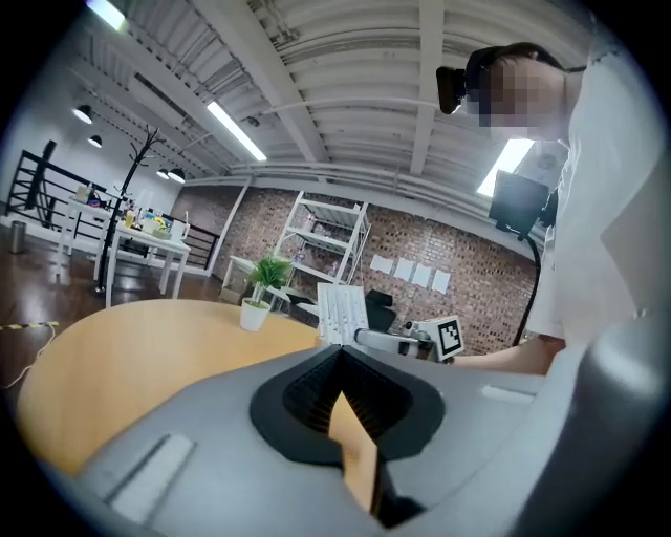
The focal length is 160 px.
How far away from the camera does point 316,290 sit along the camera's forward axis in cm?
250.5

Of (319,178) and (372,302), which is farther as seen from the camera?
(319,178)

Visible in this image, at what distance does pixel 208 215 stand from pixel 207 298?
10.430 feet

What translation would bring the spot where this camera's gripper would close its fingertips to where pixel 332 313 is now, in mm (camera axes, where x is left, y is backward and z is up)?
(16, -140, -20)

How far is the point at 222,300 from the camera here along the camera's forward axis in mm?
2058

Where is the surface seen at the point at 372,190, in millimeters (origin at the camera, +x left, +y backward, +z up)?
(-610, -2564, 1349)

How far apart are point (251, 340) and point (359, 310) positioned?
421 mm

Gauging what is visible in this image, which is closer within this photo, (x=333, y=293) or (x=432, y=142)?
(x=333, y=293)

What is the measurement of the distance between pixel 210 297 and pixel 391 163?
3582 millimetres

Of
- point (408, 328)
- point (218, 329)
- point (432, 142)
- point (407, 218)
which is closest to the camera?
point (408, 328)

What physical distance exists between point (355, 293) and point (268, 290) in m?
1.98

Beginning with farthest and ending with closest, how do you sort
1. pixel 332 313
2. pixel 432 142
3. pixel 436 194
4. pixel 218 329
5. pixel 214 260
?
1. pixel 214 260
2. pixel 436 194
3. pixel 432 142
4. pixel 218 329
5. pixel 332 313

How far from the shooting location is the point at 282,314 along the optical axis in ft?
7.97

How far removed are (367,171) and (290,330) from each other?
224.4 centimetres

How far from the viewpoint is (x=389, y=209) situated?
2.47 meters

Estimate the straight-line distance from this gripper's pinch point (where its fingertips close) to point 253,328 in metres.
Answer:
0.56

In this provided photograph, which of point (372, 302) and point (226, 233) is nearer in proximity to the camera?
point (372, 302)

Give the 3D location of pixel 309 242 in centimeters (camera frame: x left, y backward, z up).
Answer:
(47.3, -265.2, 42.5)

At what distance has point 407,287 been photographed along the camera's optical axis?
2216 mm

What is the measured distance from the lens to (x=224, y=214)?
3.51m

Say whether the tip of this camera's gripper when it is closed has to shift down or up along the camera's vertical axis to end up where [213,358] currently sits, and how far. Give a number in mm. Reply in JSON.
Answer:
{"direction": "down", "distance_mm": 176}

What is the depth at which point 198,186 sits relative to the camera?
4.25 meters

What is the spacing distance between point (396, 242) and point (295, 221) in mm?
1872

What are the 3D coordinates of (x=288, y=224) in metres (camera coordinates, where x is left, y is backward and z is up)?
(0.668, -2.080, 0.587)

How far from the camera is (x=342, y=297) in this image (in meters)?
0.28

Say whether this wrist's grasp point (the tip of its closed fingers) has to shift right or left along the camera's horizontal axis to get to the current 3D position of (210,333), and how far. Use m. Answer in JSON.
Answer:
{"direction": "left", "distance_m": 0.407}

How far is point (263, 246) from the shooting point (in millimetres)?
2949
